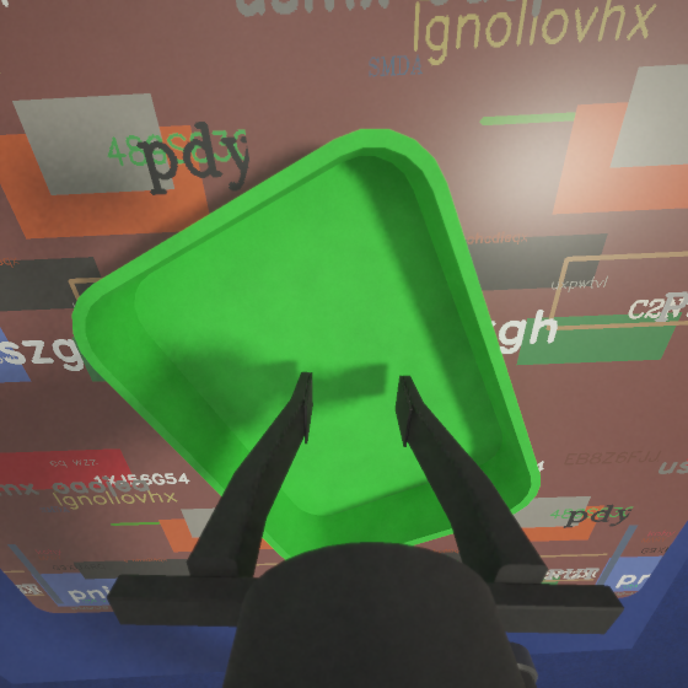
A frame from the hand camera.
[INFO] closer to viewer the spot at pixel (x=496, y=345) vs the tray near (x=332, y=316): The spot at pixel (x=496, y=345)
[INFO] distant one of the spot at pixel (x=177, y=85), the spot at pixel (x=58, y=417): The spot at pixel (x=58, y=417)
[INFO] more distant: the spot at pixel (x=113, y=503) or the spot at pixel (x=237, y=290): The spot at pixel (x=113, y=503)
